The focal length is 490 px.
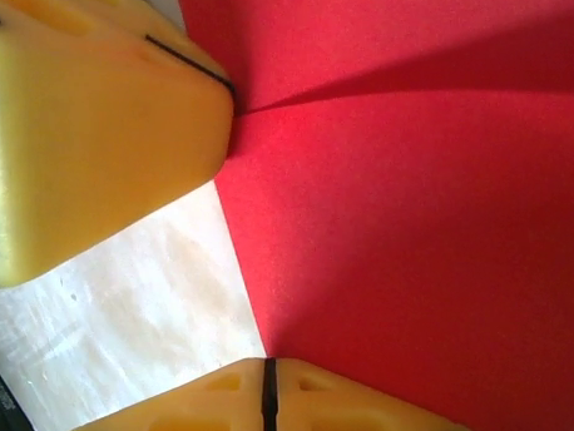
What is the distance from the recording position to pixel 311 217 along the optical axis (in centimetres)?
7.7

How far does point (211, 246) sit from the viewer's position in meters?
0.101

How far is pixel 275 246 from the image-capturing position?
85 millimetres

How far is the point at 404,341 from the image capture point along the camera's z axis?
0.072 meters

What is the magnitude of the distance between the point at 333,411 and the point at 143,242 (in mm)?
70

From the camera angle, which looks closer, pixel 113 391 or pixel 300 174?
pixel 300 174

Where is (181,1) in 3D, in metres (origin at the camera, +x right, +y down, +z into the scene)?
(-0.018, -0.037, 0.082)

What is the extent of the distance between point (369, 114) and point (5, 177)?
4.4 centimetres

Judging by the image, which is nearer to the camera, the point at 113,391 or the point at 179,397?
the point at 179,397

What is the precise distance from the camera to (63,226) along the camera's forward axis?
6.3cm

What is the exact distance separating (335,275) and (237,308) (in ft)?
0.102

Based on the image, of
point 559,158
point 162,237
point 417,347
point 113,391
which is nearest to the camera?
point 559,158

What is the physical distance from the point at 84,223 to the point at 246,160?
0.029 meters

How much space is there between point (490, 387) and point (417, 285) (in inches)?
0.61

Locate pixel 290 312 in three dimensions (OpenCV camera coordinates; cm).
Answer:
(0.0, 1.7, 8.8)

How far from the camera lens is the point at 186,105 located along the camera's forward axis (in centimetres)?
6.9

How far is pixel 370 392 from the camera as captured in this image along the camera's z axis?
77 mm

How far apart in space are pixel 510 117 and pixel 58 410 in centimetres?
27.7

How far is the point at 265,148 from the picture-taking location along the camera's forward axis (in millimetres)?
79

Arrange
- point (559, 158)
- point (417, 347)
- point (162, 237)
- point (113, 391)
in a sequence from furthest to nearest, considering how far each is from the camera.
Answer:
point (113, 391), point (162, 237), point (417, 347), point (559, 158)

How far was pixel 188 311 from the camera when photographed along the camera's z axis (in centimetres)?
11.6

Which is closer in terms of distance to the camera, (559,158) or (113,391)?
(559,158)

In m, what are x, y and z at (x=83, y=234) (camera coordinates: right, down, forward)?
(-0.028, 0.003, 0.066)
